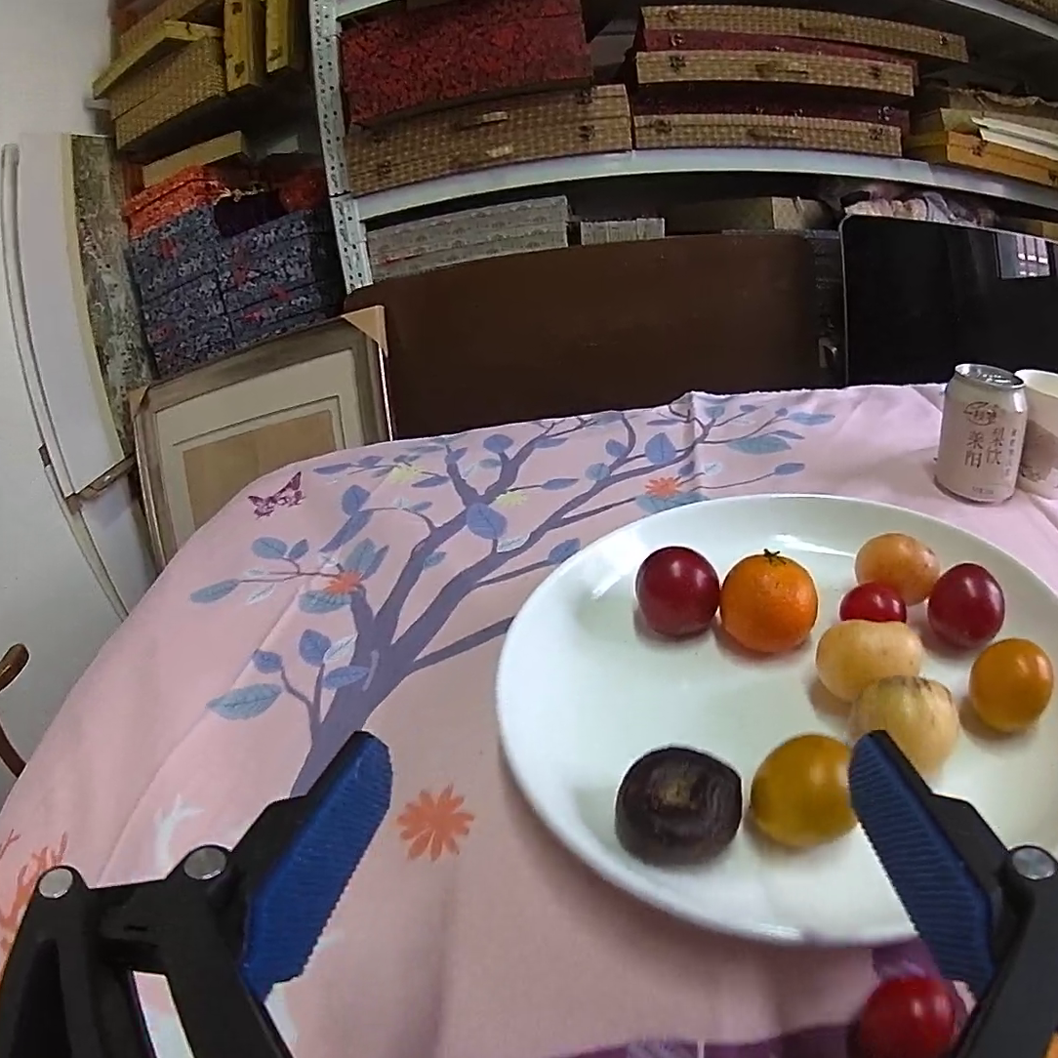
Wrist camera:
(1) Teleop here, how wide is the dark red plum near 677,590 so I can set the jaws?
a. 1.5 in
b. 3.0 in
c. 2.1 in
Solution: a. 1.5 in
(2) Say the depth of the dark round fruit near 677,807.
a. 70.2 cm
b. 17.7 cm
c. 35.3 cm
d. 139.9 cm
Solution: b. 17.7 cm
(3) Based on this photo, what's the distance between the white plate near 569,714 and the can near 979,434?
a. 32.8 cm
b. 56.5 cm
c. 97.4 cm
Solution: a. 32.8 cm
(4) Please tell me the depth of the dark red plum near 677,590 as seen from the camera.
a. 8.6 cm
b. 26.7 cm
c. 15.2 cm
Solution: b. 26.7 cm
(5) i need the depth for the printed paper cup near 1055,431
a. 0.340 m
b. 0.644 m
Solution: a. 0.340 m
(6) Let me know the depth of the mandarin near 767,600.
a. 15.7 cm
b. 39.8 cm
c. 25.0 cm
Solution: c. 25.0 cm
